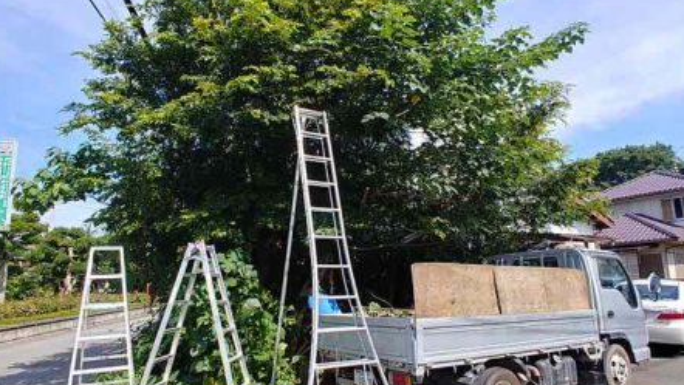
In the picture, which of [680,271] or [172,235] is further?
[680,271]

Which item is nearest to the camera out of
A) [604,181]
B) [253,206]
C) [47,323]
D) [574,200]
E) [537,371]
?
[537,371]

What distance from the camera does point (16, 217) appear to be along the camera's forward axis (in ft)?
77.8

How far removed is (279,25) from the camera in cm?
709

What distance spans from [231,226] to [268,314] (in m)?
1.43

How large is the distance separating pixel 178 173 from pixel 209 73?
5.66ft

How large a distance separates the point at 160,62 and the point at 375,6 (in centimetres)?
389

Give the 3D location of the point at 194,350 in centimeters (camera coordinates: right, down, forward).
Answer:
(-200, 213, 710)

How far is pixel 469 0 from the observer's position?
8657mm

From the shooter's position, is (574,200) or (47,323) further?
(47,323)

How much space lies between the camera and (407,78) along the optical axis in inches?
301

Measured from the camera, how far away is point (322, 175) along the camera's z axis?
8542 mm

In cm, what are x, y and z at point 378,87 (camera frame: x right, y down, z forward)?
(53, -154, 790)

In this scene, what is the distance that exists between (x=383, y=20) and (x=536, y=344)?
4.77 m

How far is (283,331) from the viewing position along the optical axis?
301 inches

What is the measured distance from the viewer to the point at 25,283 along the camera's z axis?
2651 centimetres

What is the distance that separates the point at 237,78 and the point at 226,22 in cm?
121

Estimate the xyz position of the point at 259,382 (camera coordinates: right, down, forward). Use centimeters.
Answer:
(-114, 261, 721)

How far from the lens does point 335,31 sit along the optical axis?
24.8 feet

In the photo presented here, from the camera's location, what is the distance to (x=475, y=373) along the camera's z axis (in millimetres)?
6131

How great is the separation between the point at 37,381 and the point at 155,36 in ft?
25.5

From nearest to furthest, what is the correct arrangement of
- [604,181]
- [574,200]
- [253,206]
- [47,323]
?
[253,206] < [574,200] < [47,323] < [604,181]

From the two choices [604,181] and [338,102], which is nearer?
[338,102]
